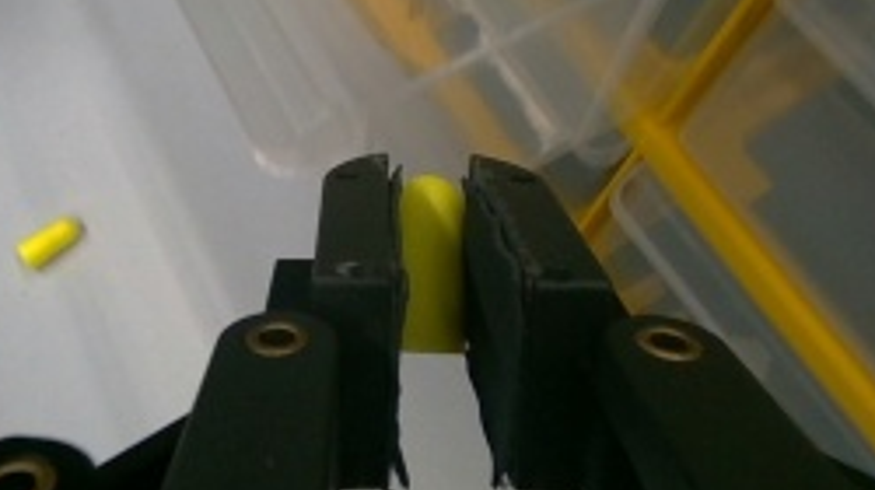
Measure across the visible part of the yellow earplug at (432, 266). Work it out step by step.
True size ≈ 2.1 cm
Opposite edges: (432, 176), (432, 351)
Size in the image = 351 - 176 = 175 px
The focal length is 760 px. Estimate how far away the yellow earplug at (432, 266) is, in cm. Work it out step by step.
Depth = focal length × true size / size in the image = 760 × 2.1 / 175 = 9.1 cm
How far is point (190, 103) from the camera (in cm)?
34.8
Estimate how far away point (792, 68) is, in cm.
15.5
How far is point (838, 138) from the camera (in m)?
0.153
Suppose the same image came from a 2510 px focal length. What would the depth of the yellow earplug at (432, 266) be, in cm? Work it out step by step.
Depth = focal length × true size / size in the image = 2510 × 2.1 / 175 = 30.1 cm
